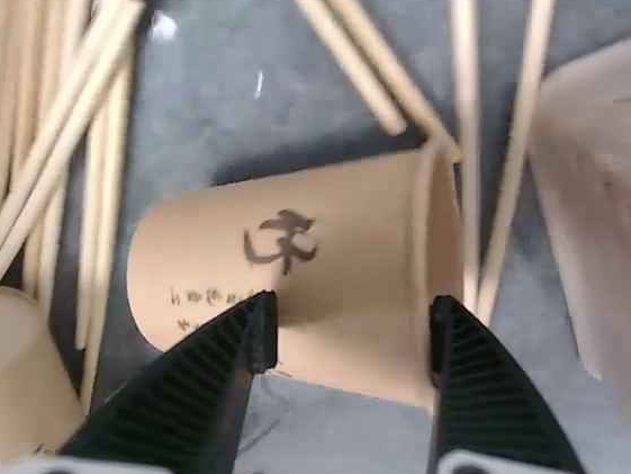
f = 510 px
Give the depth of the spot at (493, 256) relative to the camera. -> approximately 7.6 inches
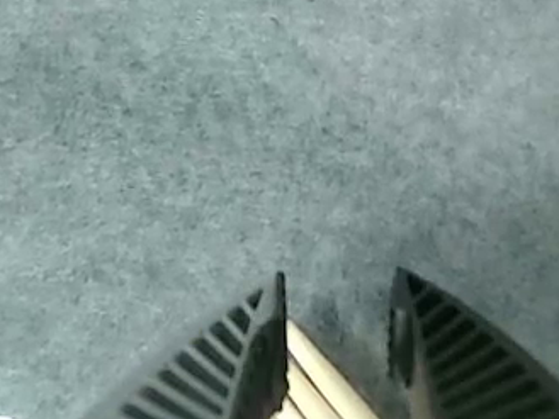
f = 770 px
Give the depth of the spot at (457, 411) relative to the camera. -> approximately 3.7 inches
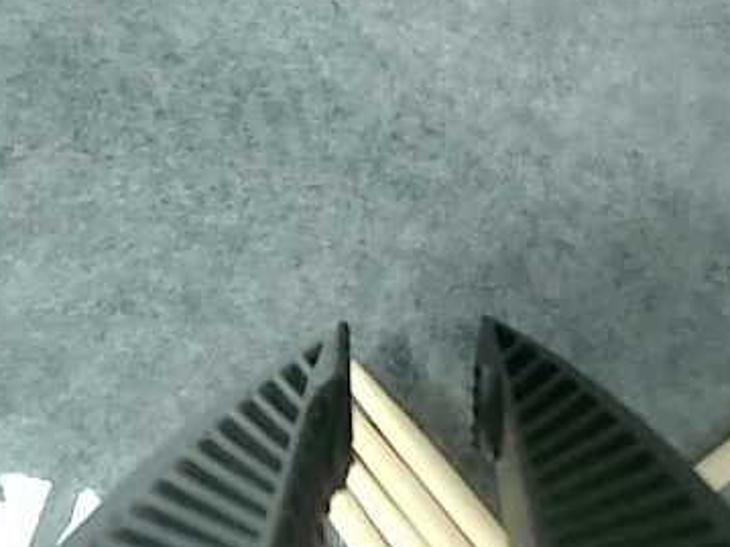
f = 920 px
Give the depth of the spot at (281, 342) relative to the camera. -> approximately 6.6 inches
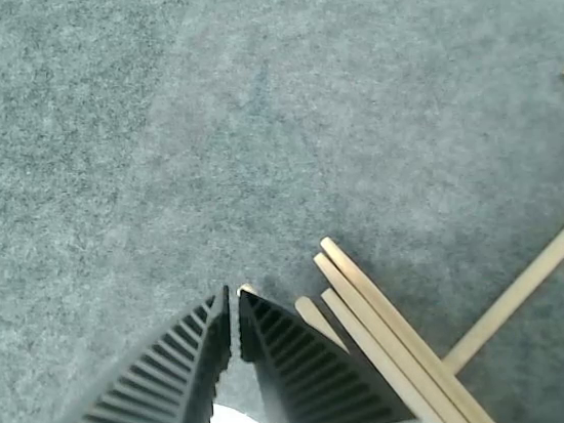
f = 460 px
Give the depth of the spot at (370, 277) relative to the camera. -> approximately 6.0 inches
